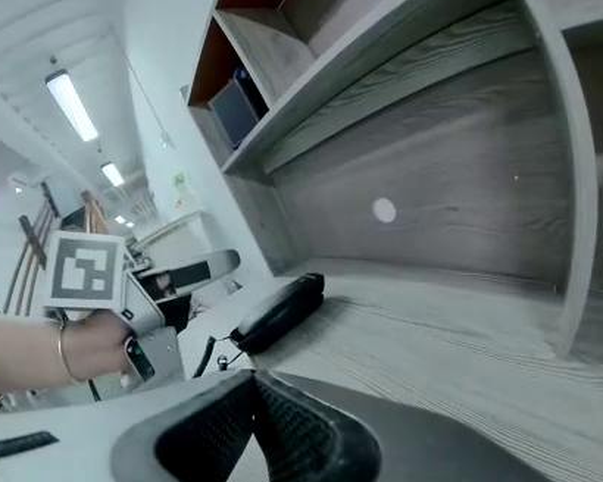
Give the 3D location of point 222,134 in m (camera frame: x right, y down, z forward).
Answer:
(-0.204, -0.297, 0.557)

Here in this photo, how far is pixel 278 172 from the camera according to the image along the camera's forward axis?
601 millimetres

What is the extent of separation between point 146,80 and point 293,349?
1747 mm

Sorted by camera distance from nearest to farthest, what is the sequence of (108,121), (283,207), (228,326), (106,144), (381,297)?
(381,297) → (228,326) → (283,207) → (108,121) → (106,144)

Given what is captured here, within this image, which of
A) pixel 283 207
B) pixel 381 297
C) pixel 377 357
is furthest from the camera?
pixel 283 207

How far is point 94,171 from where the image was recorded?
2821mm

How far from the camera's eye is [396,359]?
0.24 m

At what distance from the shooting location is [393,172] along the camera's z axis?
371 millimetres

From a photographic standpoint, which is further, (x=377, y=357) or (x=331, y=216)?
(x=331, y=216)

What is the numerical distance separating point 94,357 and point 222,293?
1196 mm

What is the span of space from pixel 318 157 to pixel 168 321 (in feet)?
1.39

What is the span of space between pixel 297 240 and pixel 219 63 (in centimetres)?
50.1

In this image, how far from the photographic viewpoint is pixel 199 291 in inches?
45.63

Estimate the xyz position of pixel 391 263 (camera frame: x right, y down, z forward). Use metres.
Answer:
(0.189, 0.045, 0.458)

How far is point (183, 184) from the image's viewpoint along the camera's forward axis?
1408 mm

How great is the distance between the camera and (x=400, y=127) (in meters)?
0.32

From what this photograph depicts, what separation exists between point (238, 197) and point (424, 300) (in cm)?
48.6

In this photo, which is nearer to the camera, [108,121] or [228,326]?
[228,326]

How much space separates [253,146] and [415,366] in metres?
0.46

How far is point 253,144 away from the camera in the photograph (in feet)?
1.39

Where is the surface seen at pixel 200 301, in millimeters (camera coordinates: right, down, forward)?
(-562, 342, 1128)

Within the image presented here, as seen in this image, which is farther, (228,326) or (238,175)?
(238,175)

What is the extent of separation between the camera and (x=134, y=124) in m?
2.46
